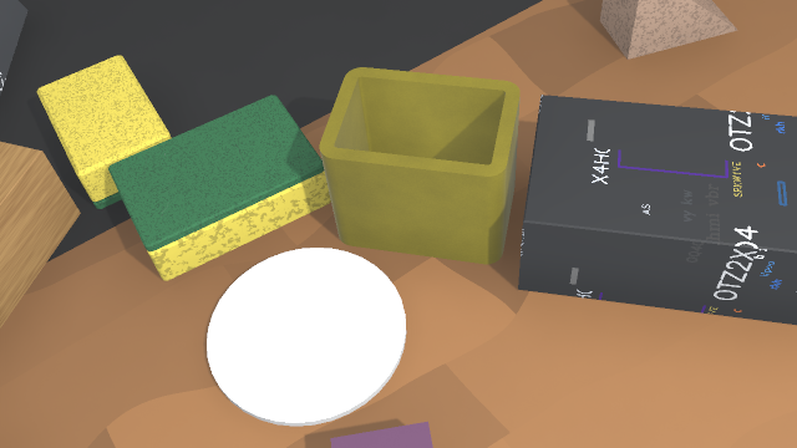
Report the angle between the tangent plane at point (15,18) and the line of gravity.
18 deg
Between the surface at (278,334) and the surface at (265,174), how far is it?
9cm
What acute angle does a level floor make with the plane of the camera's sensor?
38 deg
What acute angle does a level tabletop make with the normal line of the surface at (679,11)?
0 deg
